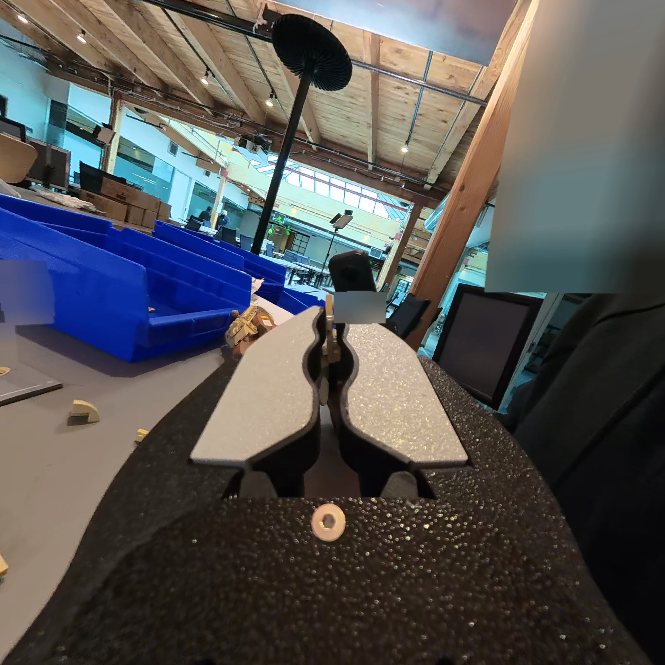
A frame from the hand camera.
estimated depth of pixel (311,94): 4.3m.
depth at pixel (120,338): 0.3m.
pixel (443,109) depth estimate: 3.7m.
